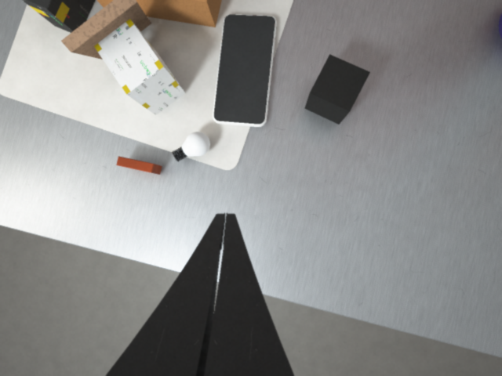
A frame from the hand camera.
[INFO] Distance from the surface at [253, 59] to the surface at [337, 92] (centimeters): 13.2
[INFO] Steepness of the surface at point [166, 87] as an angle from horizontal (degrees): 90
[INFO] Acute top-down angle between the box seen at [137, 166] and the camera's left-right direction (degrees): 12
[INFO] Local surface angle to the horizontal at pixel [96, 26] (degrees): 32
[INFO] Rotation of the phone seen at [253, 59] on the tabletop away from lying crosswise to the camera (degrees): 84
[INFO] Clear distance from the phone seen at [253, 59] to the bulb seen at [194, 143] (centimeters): 2.5
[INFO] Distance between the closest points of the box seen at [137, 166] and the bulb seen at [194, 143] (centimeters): 2.8
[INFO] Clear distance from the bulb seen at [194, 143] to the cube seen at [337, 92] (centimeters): 14.0
